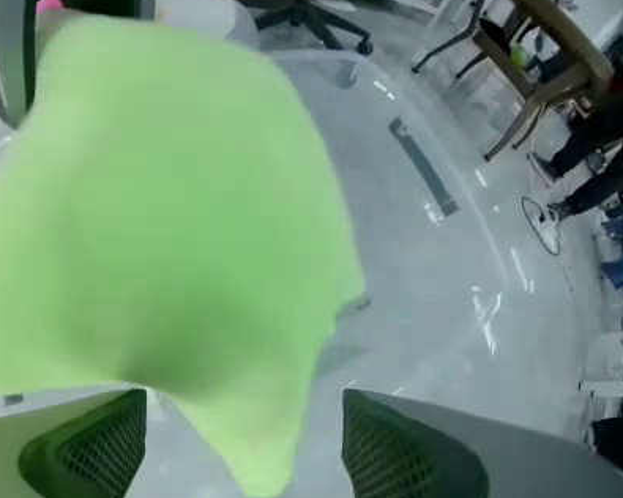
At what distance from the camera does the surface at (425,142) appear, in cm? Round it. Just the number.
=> 37
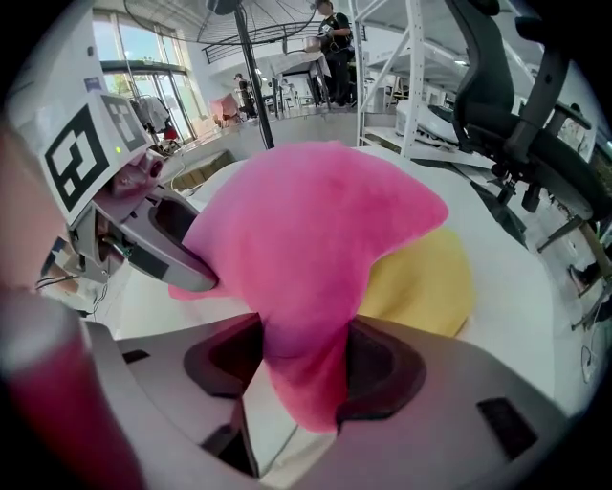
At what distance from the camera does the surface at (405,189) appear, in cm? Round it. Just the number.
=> 10
